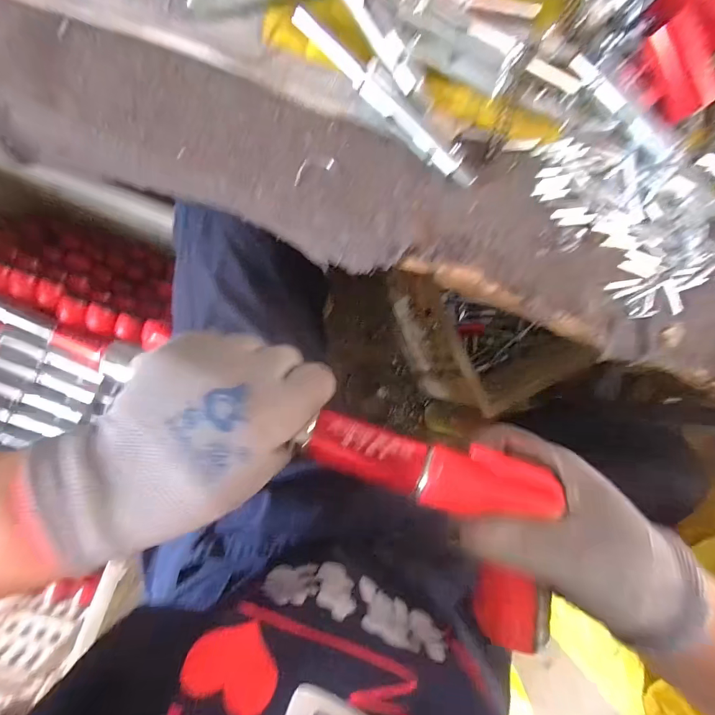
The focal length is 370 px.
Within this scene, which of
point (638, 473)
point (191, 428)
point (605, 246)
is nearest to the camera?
point (191, 428)

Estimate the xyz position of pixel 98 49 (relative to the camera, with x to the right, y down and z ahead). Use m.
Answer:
(-0.165, -0.195, 0.238)

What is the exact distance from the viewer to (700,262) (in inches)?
11.55

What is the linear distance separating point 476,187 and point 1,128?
32.5 centimetres

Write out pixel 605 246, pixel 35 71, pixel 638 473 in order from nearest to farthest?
pixel 35 71 < pixel 605 246 < pixel 638 473

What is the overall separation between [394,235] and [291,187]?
0.255 feet

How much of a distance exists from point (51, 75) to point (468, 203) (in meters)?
0.280

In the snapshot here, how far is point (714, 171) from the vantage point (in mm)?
294

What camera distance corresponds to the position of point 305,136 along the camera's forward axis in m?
0.258

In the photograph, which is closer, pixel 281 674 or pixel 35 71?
pixel 281 674

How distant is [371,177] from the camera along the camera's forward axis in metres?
0.263

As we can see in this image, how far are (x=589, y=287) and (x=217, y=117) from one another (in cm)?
29.2

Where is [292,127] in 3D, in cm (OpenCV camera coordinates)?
(-4.5, -15.6, 25.6)

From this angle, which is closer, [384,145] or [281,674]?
[281,674]

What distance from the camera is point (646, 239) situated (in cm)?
28.9

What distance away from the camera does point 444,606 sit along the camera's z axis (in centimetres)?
26.0

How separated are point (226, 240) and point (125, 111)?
12.7cm

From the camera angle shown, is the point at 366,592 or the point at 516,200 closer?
the point at 366,592

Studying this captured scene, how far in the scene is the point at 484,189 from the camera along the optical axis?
0.900ft

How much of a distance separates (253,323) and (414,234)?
190 mm

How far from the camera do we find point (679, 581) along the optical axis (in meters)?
0.170

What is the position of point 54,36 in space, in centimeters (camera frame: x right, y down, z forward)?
(-18.8, -19.8, 23.2)

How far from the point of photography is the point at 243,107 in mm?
252
